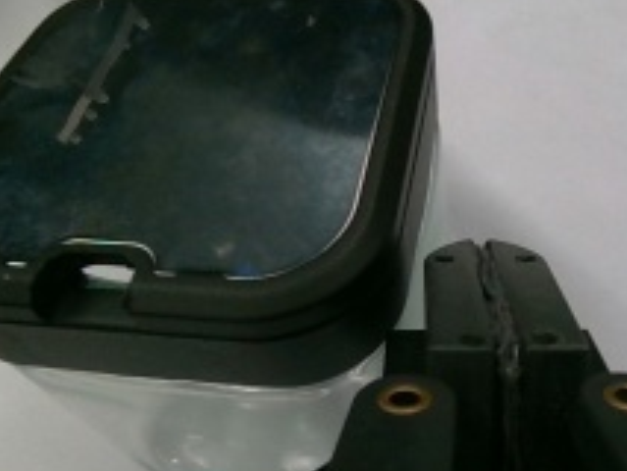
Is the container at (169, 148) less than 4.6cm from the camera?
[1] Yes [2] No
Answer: 2
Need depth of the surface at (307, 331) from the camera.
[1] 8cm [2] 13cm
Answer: 1
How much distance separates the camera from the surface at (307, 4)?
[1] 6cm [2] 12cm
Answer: 2
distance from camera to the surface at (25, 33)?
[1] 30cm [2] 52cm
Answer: 1
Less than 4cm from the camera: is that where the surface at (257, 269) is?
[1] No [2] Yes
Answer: 1
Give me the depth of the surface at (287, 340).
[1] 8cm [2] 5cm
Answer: 1
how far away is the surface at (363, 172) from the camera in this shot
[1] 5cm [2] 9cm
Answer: 2
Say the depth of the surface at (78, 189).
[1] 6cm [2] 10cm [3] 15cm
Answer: 2
